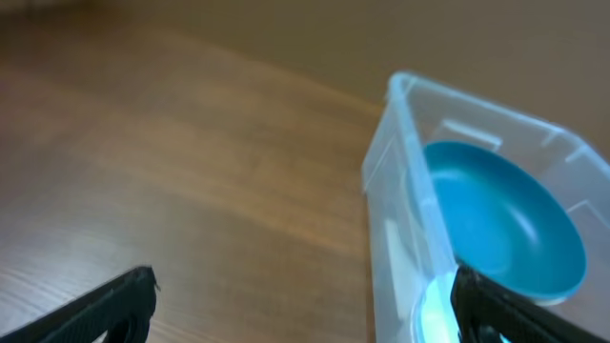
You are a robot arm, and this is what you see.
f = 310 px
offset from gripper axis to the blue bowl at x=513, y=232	25.7 cm to the right and 16.2 cm down.
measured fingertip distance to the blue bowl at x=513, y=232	38.6 cm.
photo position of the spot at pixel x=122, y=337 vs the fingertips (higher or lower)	Lower.
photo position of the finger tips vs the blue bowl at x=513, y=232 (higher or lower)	Lower.
